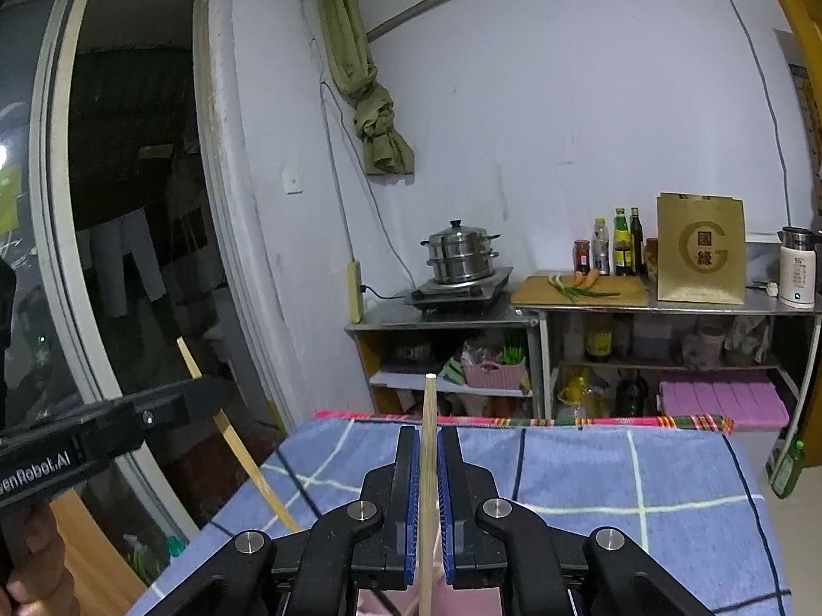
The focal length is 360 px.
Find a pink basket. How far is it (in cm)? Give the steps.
Pixel: (490, 375)
Edges: (465, 377), (526, 374)
Size in the image = √((526 - 465)² + (377 - 374)²) = 61 px
Real size ≈ 22.1 cm
Distance = focal length × real size / size in the image = 360 × 22.1 / 61 = 130.4 cm
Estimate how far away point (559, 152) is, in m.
1.23
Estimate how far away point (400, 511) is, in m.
0.08
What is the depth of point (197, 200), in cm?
226.5
